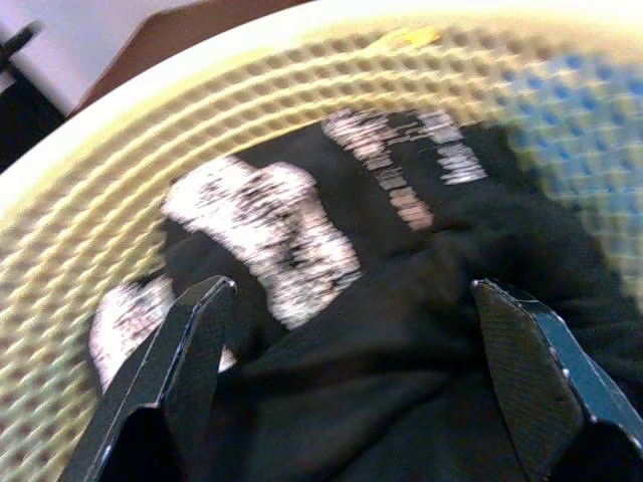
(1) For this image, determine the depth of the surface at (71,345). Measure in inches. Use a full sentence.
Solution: From the viewpoint of this photo, the surface at (71,345) is 7.4 inches away.
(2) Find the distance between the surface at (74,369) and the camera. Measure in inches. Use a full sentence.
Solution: The distance from the camera to the surface at (74,369) is 7.3 inches.
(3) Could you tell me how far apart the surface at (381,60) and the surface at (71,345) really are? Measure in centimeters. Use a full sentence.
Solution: The surface at (71,345) lies at a distance from the surface at (381,60) of about 19.0 centimeters.
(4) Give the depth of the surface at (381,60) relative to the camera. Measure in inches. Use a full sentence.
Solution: The camera is separated from the surface at (381,60) by 7.0 inches.
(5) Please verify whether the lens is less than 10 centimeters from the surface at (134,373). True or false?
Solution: True.
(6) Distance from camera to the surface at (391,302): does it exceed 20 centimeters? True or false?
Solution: False.
